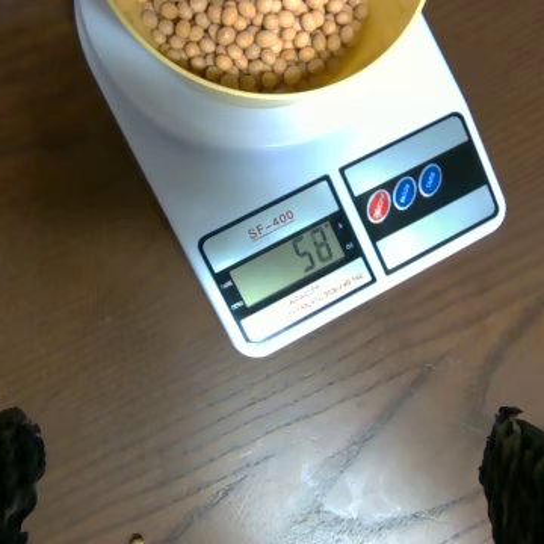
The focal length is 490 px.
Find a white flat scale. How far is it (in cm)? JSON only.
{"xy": [166, 166], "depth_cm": 21.4}
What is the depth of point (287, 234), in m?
0.22
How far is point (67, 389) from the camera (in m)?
0.23
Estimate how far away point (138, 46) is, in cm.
19.5
